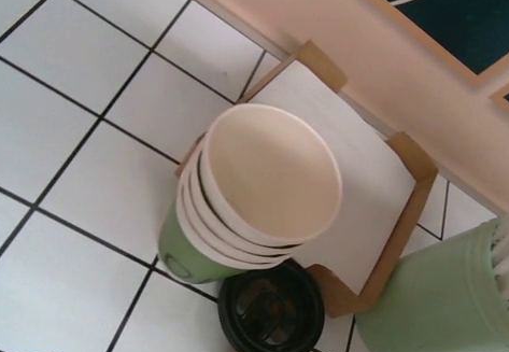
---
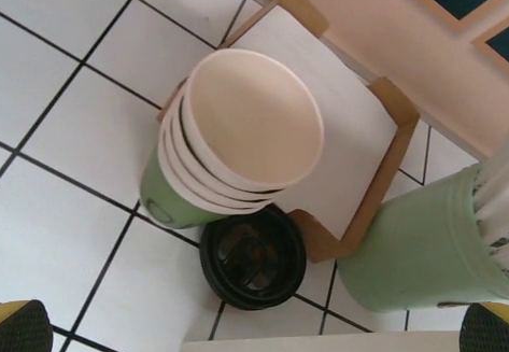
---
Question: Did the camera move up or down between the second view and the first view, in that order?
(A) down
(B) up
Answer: (B) up

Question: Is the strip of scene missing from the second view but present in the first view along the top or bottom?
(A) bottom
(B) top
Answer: (B) top

